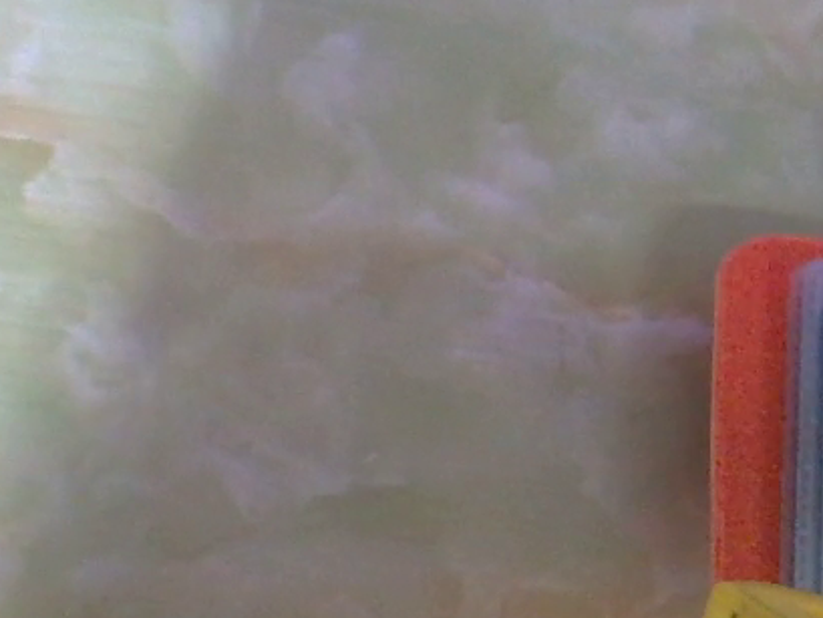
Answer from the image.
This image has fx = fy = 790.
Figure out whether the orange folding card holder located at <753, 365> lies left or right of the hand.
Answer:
right
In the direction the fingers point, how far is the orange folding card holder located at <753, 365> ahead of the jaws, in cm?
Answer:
1.9
